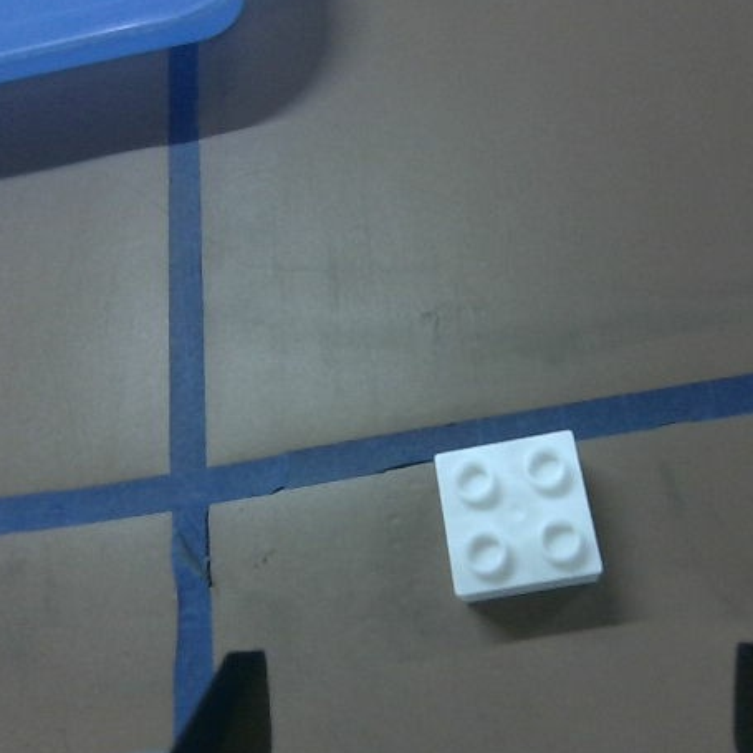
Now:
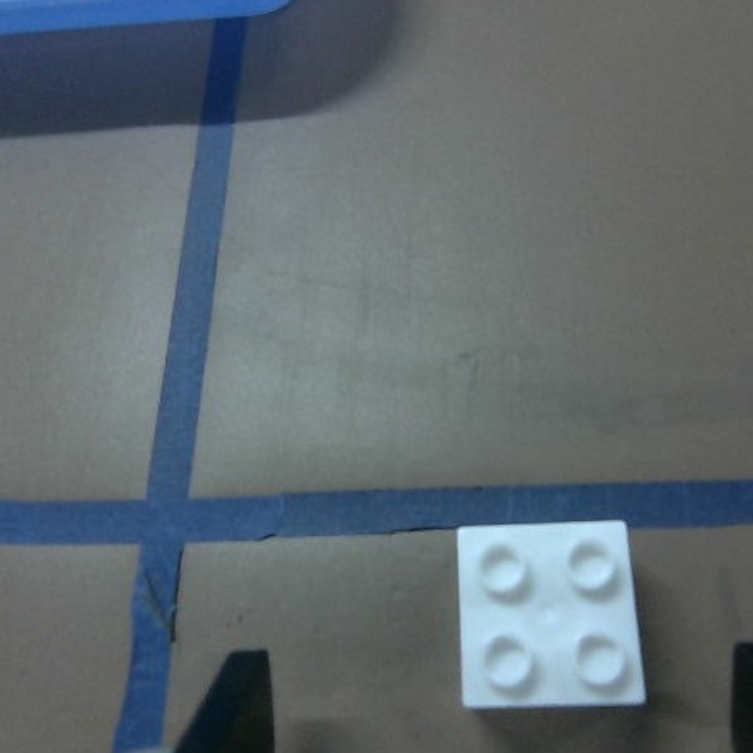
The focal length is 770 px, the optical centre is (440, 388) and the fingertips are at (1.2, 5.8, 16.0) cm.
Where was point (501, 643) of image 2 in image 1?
[480, 541]
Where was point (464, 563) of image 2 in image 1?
[443, 482]
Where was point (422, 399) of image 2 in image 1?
[395, 357]
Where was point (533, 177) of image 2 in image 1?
[467, 153]
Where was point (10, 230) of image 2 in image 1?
[16, 261]
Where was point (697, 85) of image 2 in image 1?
[603, 52]
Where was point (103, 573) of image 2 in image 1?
[143, 539]
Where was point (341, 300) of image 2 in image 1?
[314, 281]
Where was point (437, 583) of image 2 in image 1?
[426, 507]
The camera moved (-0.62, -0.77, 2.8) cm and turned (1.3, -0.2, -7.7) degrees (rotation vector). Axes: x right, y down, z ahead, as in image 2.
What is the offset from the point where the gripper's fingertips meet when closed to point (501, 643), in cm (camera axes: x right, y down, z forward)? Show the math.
In image 1: (480, 541)
Lens distortion: small
Without the rotation = (480, 541) rotated by (-1.3, 0.2, 7.7) degrees = (461, 563)
Parallax in y = 563 − 643 = -80 px
Pixels from centre = 563 − 388 = 175 px
Depth = (focal length × move down − pixels from centre × move ahead) / parallax = (770 × (-0.77) − 175 × 2.8) / (-80) = (-592.9 − 490) / (-80) = -1082.9 / (-80) = 13.5 cm
Right of the camera = (x − centre x) × depth / focal length = (501 − 440) × 13.5 / 770 = 1.1 cm
Down from the camera = (y − centre y) × depth / focal length = (643 − 388) × 13.5 / 770 = 4.5 cm
From the fingertips = (right, down, depth) − fingertips = (1.1, 4.5, 13.5) − (1.2, 5.8, 16.0) = (-0.1, -1.3, -2.5) cm
Would the fingertips close on that exact spot? maybe
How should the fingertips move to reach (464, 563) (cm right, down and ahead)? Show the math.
In image 1: (443, 482)
Lens distortion: small
Without the rotation = (443, 482) rotated by (-1.3, 0.2, 7.7) degrees = (432, 499)
Parallax in y = 499 − 563 = -64 px
Pixels from centre = 499 − 388 = 111 px
Depth = (focal length × move down − pixels from centre × move ahead) / parallax = (770 × (-0.77) − 111 × 2.8) / (-64) = (-592.9 − 310.8) / (-64) = -903.7 / (-64) = 14.1 cm
Right of the camera = (x − centre x) × depth / focal length = (464 − 440) × 14.1 / 770 = 0.4 cm
Down from the camera = (y − centre y) × depth / focal length = (563 − 388) × 14.1 / 770 = 3.2 cm
From the fingertips = (right, down, depth) − fingertips = (0.4, 3.2, 14.1) − (1.2, 5.8, 16.0) = (-0.8, -2.6, -1.9) cm
Would the fingertips close on that exact spot? no
